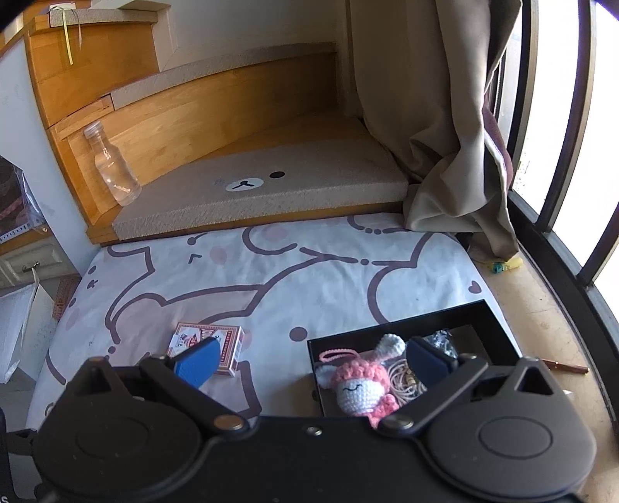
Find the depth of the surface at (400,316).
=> Roughly 34.4 cm.
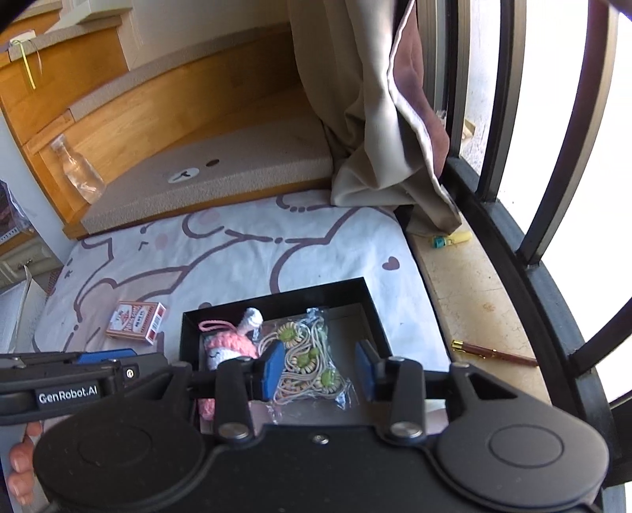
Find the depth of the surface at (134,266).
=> Roughly 44.5 cm.
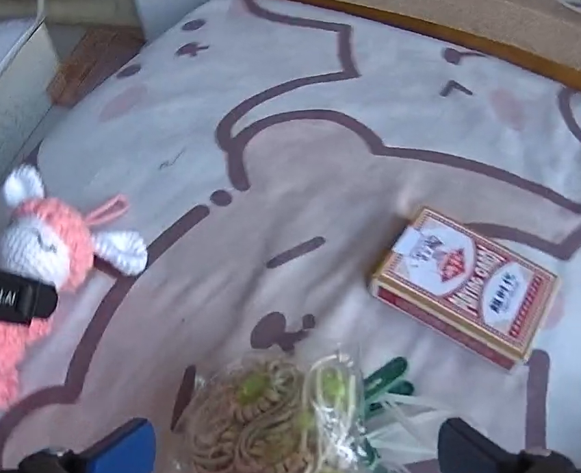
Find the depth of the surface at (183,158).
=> Roughly 33.8 cm.
